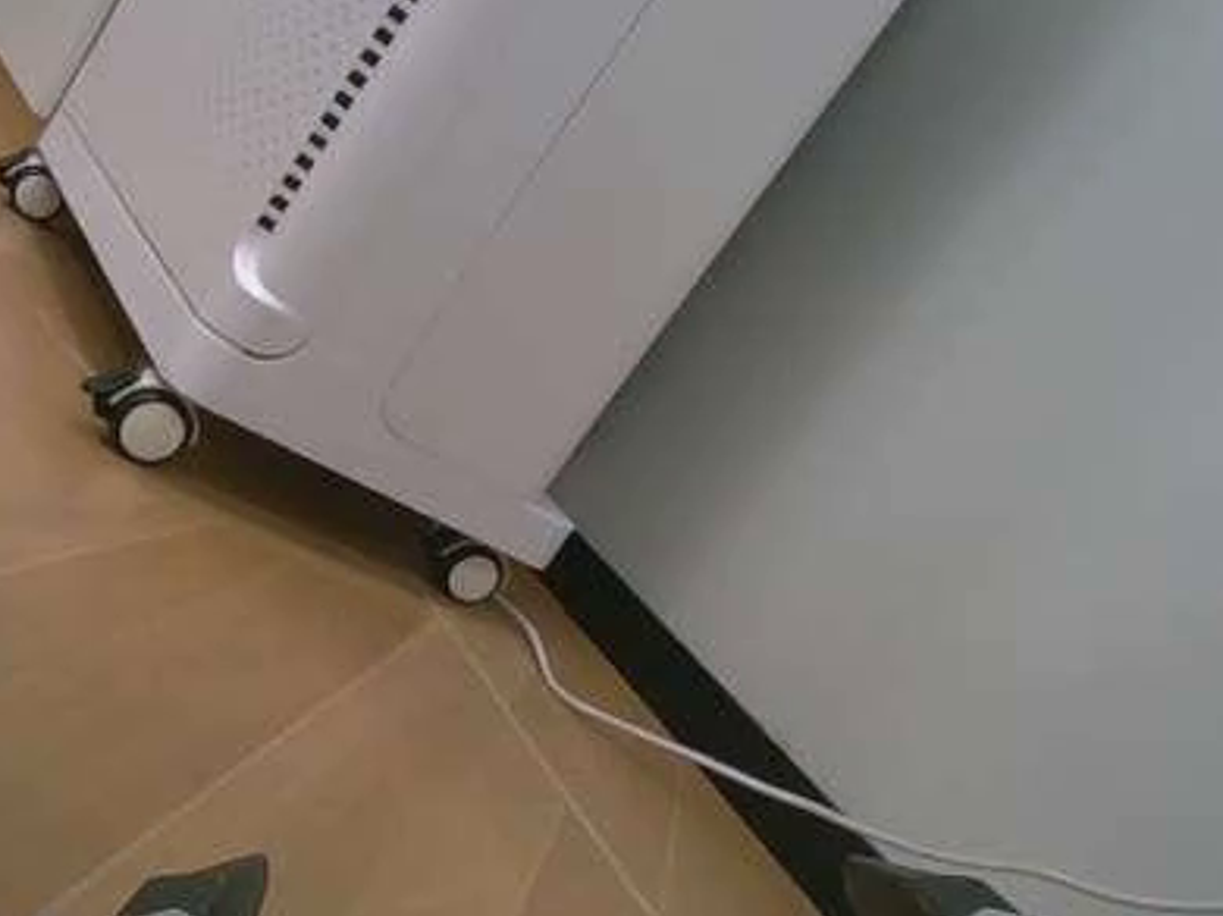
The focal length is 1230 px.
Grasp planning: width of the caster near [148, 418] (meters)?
About 0.048 meters.
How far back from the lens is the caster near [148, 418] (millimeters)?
About 758 millimeters.
